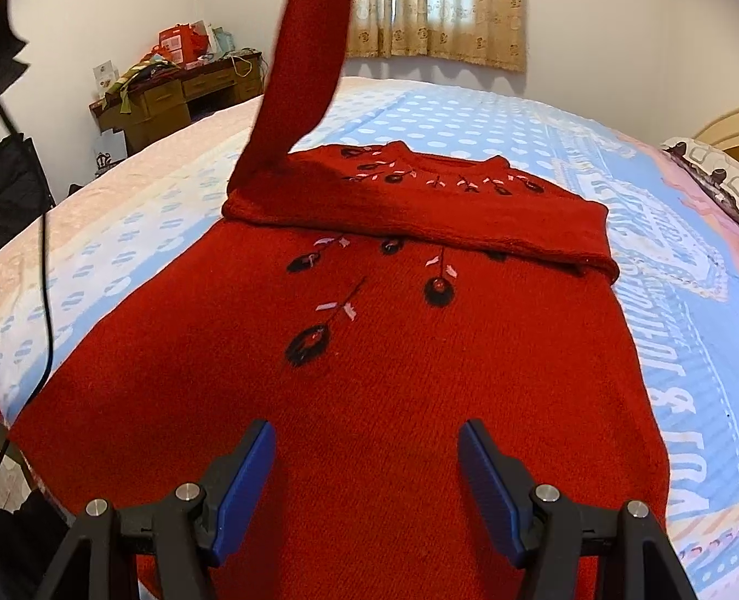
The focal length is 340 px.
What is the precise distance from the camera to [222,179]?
42.1 cm

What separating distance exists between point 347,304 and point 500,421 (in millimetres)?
110

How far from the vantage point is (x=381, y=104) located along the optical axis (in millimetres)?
719

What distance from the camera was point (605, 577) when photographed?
0.045m

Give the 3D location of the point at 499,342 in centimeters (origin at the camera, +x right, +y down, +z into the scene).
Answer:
(7.1, 2.2, 17.6)

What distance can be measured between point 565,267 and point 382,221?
15.5 cm

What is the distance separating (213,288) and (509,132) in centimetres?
63.4

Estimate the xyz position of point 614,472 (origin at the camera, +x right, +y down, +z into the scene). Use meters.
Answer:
(0.111, 0.072, 0.107)

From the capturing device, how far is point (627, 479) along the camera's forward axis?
102 millimetres

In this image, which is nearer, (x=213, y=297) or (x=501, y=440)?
(x=501, y=440)

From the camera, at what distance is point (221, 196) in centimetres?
37.6

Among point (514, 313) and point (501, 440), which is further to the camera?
point (514, 313)

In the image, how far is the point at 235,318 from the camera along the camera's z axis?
0.195 meters

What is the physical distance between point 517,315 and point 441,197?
177 mm

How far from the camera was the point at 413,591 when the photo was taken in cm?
8.0

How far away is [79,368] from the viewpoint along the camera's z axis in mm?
159

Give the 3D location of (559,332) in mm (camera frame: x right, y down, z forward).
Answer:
(115, 17, 182)

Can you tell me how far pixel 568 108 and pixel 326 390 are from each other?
2.273 m

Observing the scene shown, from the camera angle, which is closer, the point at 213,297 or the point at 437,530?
the point at 437,530

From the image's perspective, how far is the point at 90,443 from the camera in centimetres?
12.0

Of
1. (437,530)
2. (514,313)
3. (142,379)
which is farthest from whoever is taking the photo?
(514,313)

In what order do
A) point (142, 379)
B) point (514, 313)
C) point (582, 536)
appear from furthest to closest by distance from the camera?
point (514, 313) > point (142, 379) > point (582, 536)

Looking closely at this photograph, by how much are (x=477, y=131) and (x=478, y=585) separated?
0.671m
